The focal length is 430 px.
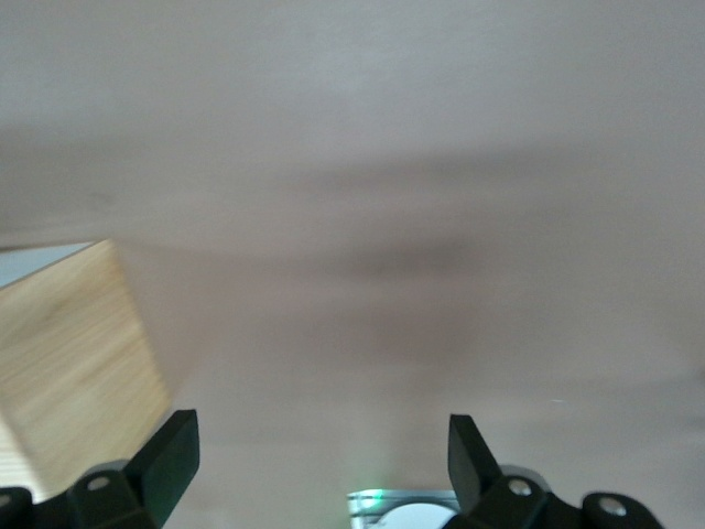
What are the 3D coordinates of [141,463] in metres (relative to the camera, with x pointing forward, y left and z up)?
(0.116, 0.059, -0.054)

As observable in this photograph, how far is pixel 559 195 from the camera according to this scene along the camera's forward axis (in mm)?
459

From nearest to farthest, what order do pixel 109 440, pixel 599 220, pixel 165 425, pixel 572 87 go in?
pixel 165 425
pixel 572 87
pixel 599 220
pixel 109 440

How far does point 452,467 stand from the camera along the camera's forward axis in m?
0.140

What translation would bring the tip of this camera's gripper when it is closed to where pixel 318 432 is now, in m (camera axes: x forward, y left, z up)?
(0.452, 0.042, -0.181)

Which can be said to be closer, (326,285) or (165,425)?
(165,425)

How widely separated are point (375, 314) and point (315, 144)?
0.216 metres

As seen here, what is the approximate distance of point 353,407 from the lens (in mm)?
592

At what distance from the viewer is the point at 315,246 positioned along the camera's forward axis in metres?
0.507

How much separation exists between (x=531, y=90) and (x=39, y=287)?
53.3 centimetres

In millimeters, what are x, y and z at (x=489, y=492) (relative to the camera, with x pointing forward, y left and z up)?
(107, -34, -57)

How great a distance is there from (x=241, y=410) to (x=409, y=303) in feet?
0.970

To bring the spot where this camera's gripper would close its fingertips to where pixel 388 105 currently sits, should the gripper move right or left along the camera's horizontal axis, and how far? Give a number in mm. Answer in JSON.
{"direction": "right", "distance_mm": 45}

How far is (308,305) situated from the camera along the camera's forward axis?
1.766 ft

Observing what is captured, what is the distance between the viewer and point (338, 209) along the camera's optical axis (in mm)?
488

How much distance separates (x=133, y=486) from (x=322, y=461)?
0.570 metres

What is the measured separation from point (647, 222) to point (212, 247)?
19.60 inches

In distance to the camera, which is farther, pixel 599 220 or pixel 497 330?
pixel 497 330

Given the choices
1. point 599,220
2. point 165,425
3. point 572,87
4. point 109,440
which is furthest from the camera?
point 109,440

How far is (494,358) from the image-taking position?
542mm

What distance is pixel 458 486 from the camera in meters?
0.132

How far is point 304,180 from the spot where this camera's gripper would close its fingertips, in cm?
35.4

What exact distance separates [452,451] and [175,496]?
0.298ft

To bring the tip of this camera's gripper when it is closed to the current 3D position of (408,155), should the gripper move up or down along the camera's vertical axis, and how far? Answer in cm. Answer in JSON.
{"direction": "up", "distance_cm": 17.8}

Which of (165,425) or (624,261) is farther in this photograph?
(624,261)

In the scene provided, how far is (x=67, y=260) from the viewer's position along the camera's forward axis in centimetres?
46.4

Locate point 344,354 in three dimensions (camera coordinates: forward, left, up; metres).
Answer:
(0.560, 0.015, -0.115)
